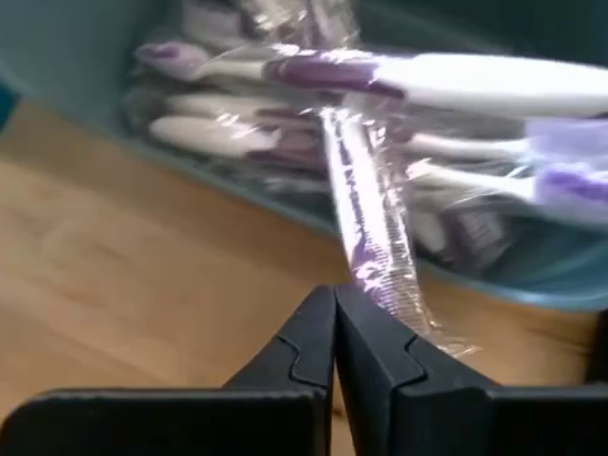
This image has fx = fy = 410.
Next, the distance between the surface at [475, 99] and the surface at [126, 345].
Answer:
About 6.5 inches
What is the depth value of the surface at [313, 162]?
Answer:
About 5.5 inches
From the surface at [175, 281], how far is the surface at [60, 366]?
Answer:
About 2.4 inches
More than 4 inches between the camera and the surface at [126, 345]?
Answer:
Yes
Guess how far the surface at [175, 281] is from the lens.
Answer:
About 7.1 inches
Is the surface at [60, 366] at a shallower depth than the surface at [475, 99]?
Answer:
No
